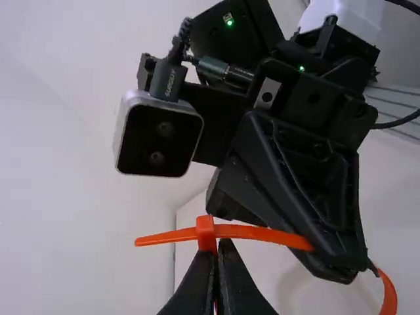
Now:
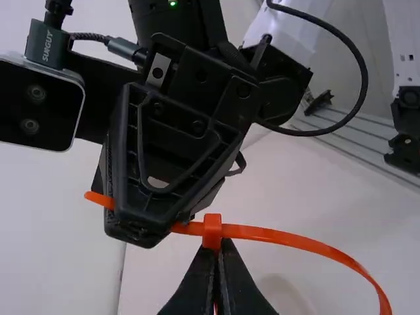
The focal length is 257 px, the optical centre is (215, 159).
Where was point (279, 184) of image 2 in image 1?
hidden
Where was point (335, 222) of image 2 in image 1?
[386, 203]
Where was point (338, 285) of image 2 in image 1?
[392, 264]
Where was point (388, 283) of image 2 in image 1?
out of view
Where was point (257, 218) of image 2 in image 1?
hidden
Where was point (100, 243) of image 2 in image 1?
[154, 229]
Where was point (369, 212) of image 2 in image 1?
out of view
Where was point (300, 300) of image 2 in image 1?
hidden
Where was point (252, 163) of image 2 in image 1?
hidden
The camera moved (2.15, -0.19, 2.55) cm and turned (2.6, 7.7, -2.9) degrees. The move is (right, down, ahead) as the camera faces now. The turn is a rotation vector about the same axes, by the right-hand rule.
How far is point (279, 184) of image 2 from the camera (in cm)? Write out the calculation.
Same point in image 1: hidden, so can't triangulate
Depth by eye ≈ 67.8 cm
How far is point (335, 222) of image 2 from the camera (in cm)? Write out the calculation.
Same point in image 1: (386, 203)
Lens distortion: small
Without the rotation = (386, 203) rotated by (-2.6, -7.7, 2.9) degrees = (339, 219)
Parallax in x = 339 - 335 = 4 px, too small to triangulate
Depth by eye ≈ 49.3 cm
